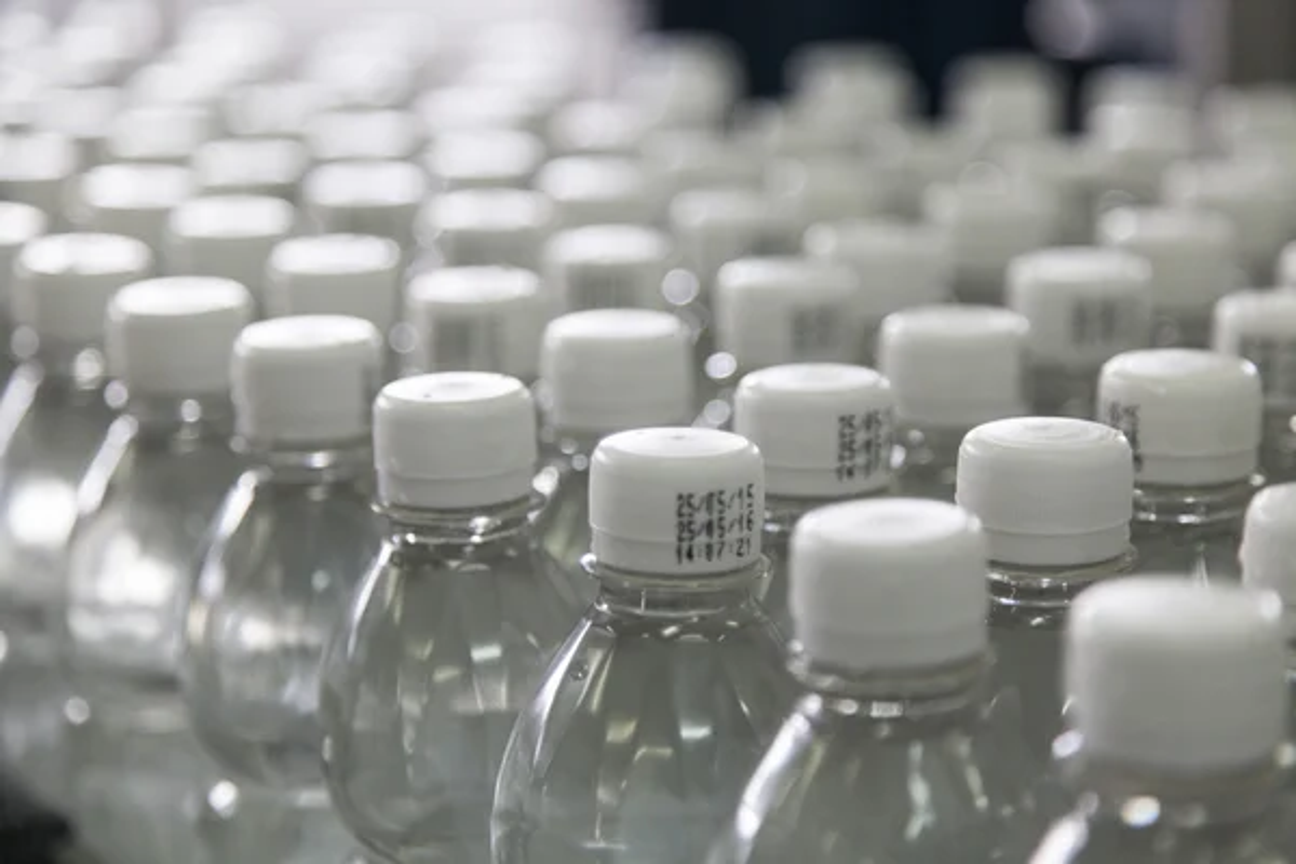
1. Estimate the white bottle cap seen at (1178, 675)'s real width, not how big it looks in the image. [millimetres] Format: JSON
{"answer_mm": 31}
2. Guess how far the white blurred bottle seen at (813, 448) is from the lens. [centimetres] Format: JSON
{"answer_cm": 59.3}
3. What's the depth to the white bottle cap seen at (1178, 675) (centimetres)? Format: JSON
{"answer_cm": 45.6}
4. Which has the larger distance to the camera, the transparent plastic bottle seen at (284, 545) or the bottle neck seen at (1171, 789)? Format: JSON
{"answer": "transparent plastic bottle"}
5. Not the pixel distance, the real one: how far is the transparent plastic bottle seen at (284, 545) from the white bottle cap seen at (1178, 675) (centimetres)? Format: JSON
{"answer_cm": 26.7}
